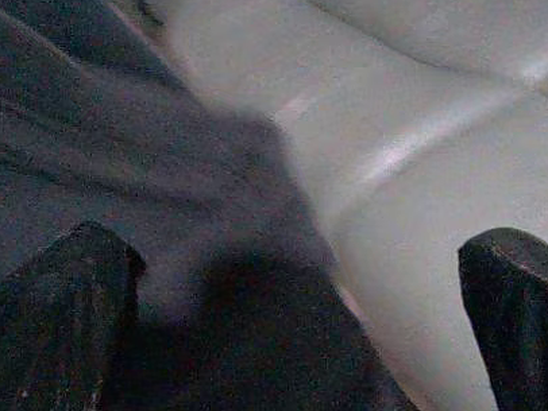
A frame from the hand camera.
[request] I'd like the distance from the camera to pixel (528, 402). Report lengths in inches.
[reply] Pixel (528, 402) lies at roughly 3.2 in from the camera.
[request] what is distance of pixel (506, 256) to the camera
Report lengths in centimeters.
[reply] From the lens, pixel (506, 256) is about 8.7 cm away.
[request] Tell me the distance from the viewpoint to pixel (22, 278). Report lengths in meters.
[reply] Pixel (22, 278) is at a depth of 0.078 m.
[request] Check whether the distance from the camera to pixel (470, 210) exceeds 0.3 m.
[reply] yes
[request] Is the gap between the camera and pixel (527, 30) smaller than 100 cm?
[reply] yes
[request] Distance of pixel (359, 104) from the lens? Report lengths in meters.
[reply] From the viewpoint of this photo, pixel (359, 104) is 0.588 m away.
